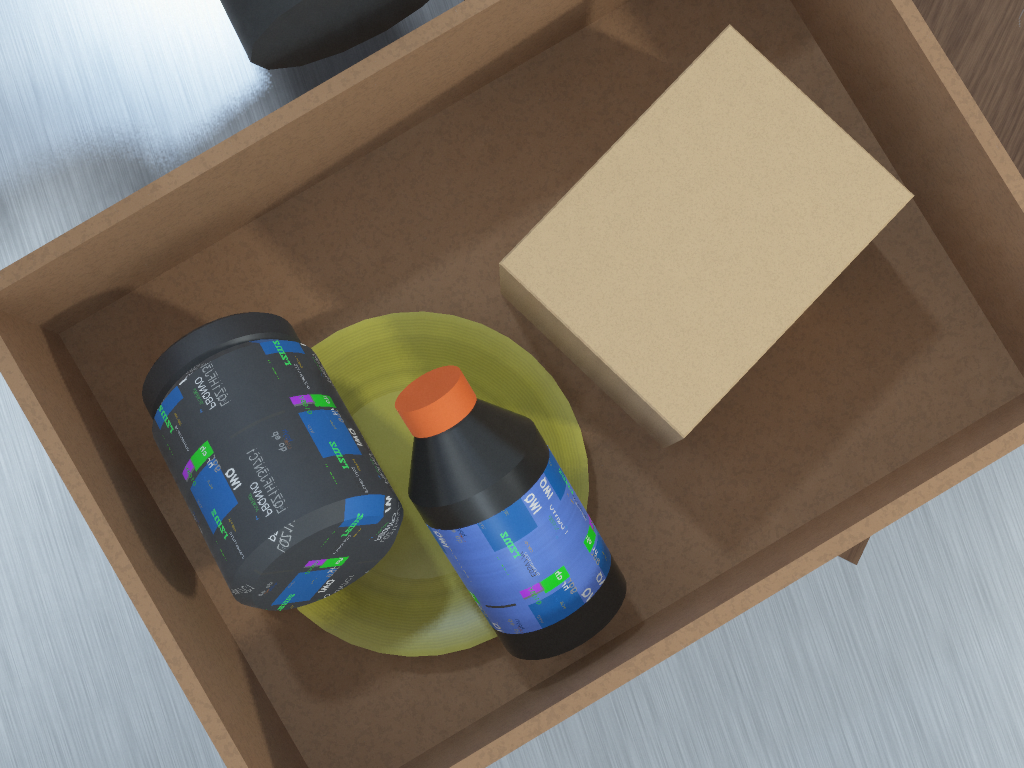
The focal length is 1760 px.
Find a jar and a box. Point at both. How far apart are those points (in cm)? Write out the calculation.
Jar: at (269, 461), depth ≈ 68.9 cm
Box: at (699, 237), depth ≈ 70.6 cm
Offset in the image plane ≈ 19.2 cm
Depth offset = 70.6 − 68.9 = 1.7 cm
Total distance = √(offset in the image plane² + depth offset²) = √(19.2² + 1.7²) = 19.3 cm
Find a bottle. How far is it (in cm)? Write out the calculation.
Location: (507, 518)
Opposite edges: (419, 377), (585, 641)
Size in the image = √((585 − 419)² + (641 − 377)²) = 312 px
Actual size ≈ 12.8 cm
Distance = focal length × actual size ÷ size in the image = 1760 × 12.8 ÷ 312 = 72.2 cm
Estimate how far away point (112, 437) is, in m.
0.783
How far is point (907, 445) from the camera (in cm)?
79.6
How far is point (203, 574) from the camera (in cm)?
79.1
